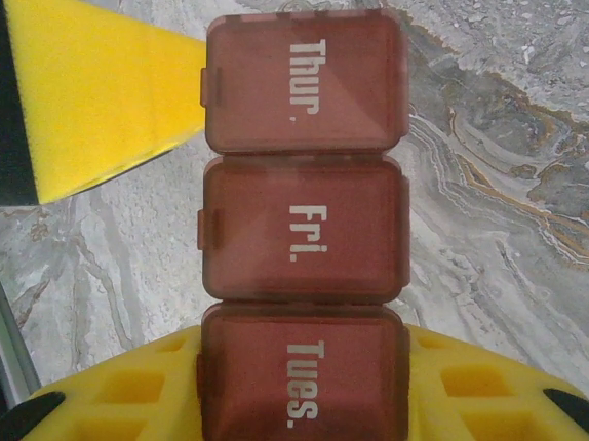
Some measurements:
* **the cap at (300,81) estimated length:** 1.6 in
* **estimated depth of the cap at (300,81):** 3.0 in
* **width of the cap at (300,81) in scene:** 1.1 in
